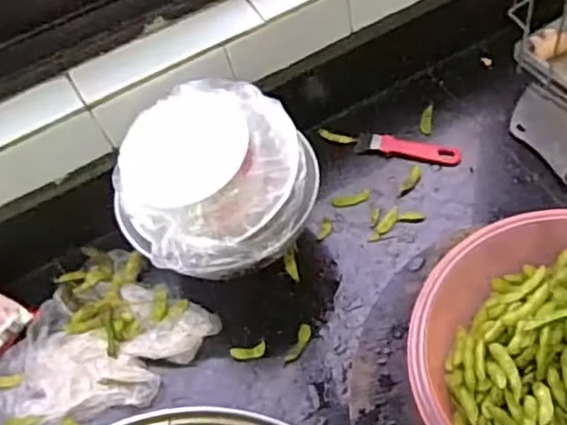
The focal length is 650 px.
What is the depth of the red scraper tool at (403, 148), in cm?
78.9
